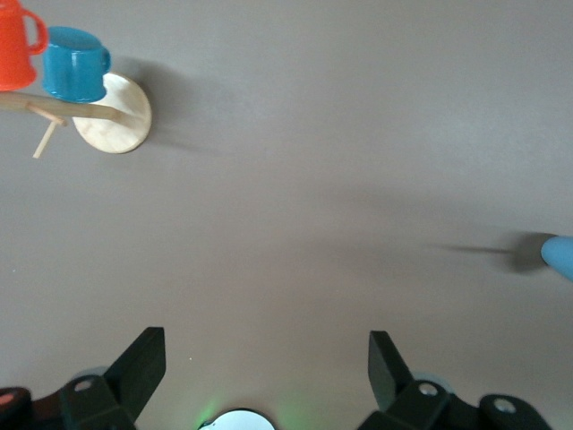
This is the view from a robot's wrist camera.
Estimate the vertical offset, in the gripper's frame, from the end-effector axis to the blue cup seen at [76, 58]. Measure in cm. 23.5 centimetres up.
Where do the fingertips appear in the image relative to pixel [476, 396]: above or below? Above.
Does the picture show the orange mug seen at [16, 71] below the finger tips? No.
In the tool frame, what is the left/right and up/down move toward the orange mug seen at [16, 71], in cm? 24.7 centimetres left / 18.7 centimetres up.
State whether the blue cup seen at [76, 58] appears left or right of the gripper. Left.
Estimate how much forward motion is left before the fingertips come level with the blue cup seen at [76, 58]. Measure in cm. 27.9 centimetres.
